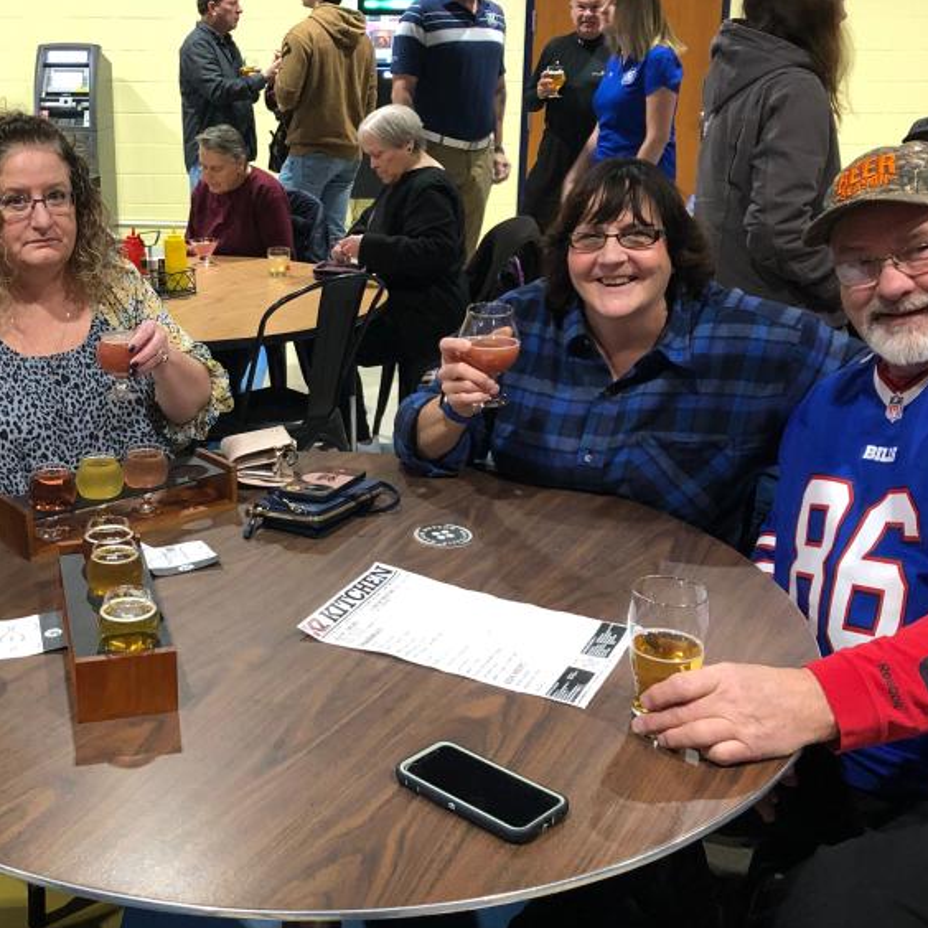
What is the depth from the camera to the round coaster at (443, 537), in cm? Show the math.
Edge pixels: (413, 536), (473, 536)
Actual size parallel to the image plane ≈ 10.0 cm
Apparent size = 473 - 413 = 60 px
Focal length ≈ 1180 px
Distance from the camera = focal length · actual size / apparent size = 1180 · 10.0 / 60 = 196.7 cm
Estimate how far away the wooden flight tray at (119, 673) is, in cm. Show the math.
Edge pixels: (77, 554), (89, 724)
Actual size parallel to the image plane ≈ 20.6 cm
Apparent size = √((89 - 77)² + (724 - 554)²) = 170 px
Distance from the camera = focal length · actual size / apparent size = 1180 · 20.6 / 170 = 143.0 cm
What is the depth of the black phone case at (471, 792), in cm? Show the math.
Edge pixels: (407, 757), (552, 826)
Actual size parallel to the image plane ≈ 16.7 cm
Apparent size = √((552 - 407)² + (826 - 757)²) = 161 px
Distance from the camera = focal length · actual size / apparent size = 1180 · 16.7 / 161 = 122.4 cm
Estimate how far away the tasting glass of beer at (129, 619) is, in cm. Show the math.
Edge pixels: (130, 585), (130, 654)
Actual size parallel to the image plane ≈ 8.3 cm
Apparent size = 654 - 585 = 69 px
Distance from the camera = focal length · actual size / apparent size = 1180 · 8.3 / 69 = 141.9 cm
